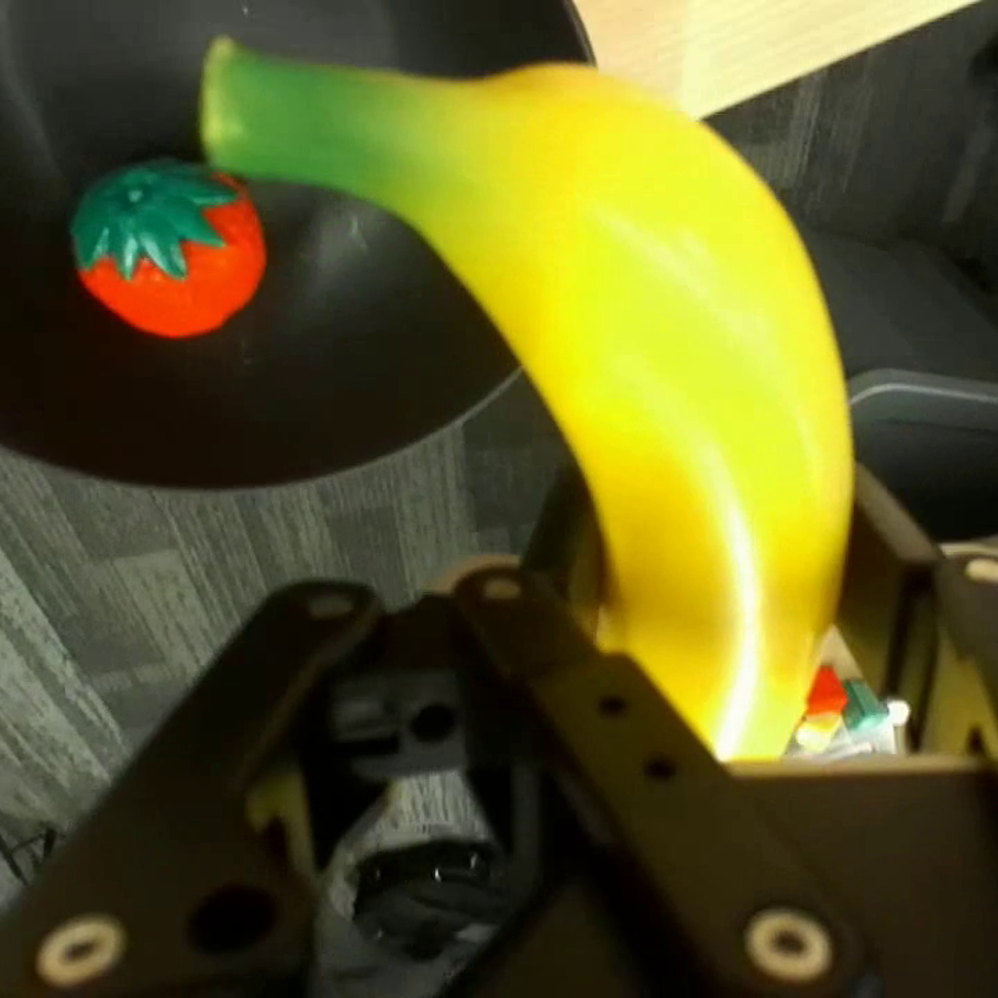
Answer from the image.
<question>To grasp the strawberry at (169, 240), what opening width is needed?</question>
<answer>It measures about 4.8 centimetres.</answer>
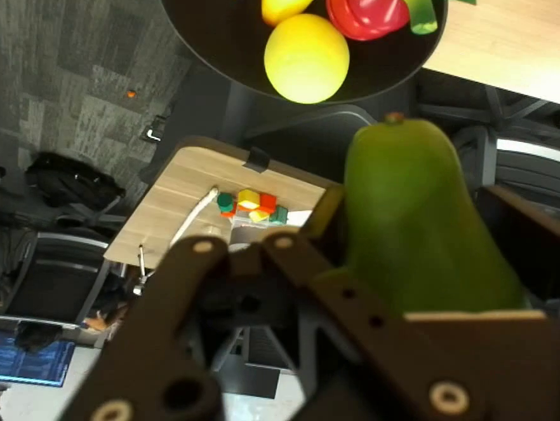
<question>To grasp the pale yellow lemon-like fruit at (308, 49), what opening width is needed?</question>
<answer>It measures about 5.7 centimetres.</answer>
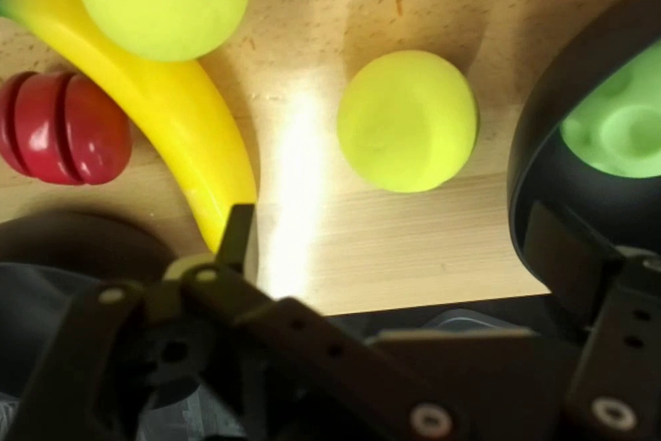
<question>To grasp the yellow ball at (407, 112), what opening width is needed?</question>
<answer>It measures about 5.4 centimetres.</answer>
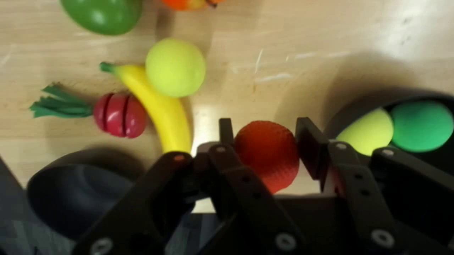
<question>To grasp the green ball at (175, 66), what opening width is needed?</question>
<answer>It measures about 5.9 centimetres.</answer>
